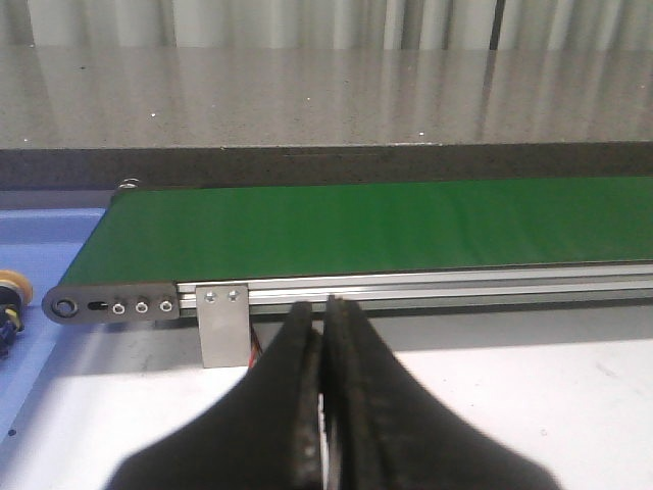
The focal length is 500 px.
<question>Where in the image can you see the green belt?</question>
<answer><388, 226></answer>
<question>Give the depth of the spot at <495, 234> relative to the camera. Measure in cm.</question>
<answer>38.6 cm.</answer>
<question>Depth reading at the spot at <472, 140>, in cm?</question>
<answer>51.6 cm.</answer>
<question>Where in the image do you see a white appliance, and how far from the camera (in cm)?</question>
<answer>I can't tell, because I don't see any white appliance.</answer>
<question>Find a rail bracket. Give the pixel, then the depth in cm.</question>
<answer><225, 325>, 33.8 cm</answer>
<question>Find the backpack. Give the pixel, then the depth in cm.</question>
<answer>No backpack in view, so I can't say.</answer>
